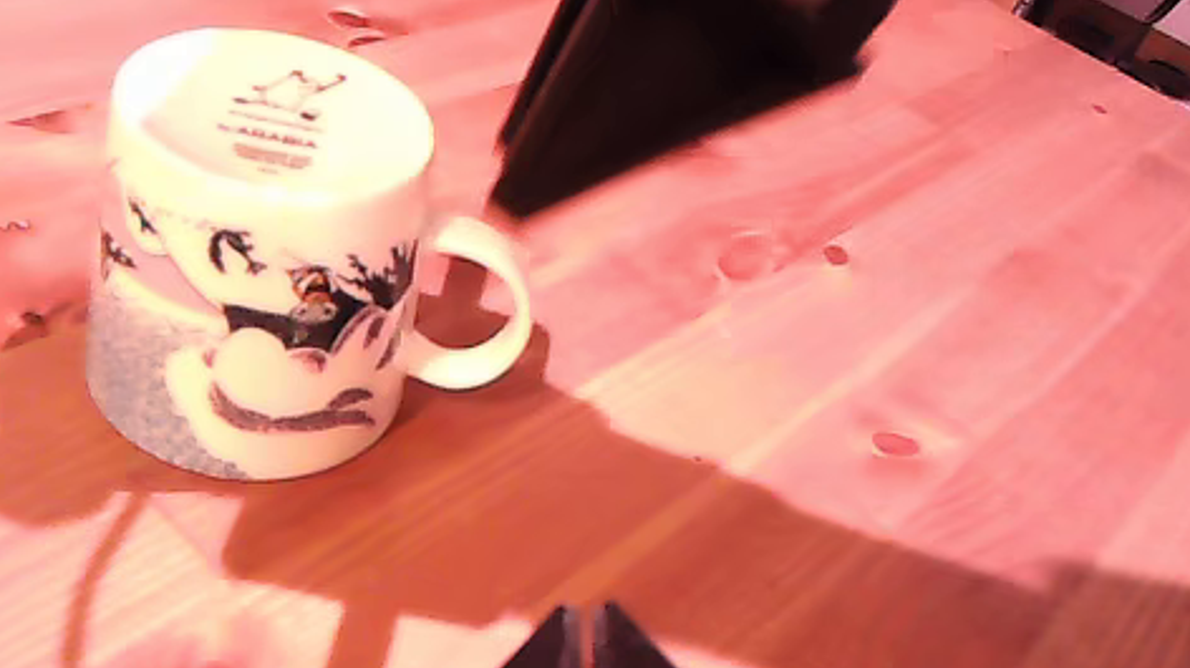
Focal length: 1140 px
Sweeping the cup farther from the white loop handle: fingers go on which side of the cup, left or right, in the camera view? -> Right
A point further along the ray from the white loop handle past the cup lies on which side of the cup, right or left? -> Left
